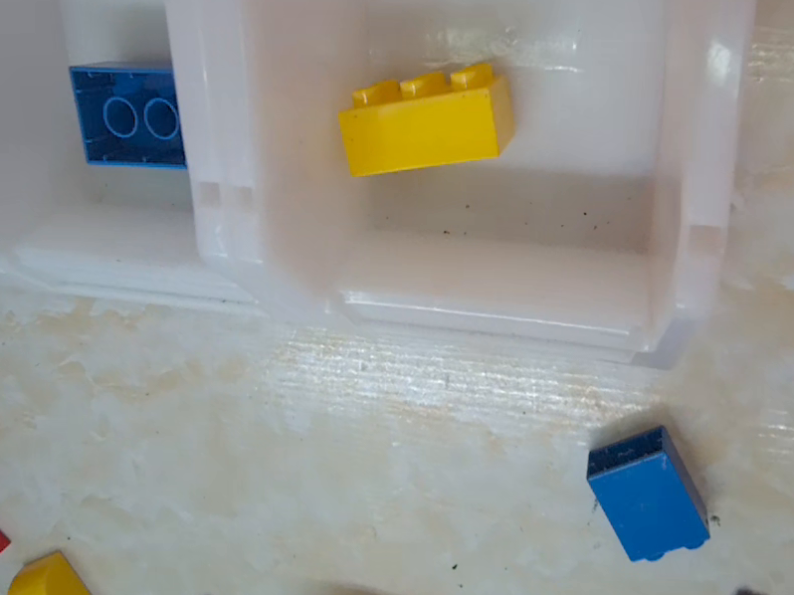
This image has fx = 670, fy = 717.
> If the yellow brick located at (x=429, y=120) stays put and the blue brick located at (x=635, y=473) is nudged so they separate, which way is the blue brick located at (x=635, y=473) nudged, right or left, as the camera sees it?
right
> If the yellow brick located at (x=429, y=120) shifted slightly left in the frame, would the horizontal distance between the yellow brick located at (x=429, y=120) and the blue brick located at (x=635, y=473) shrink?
no
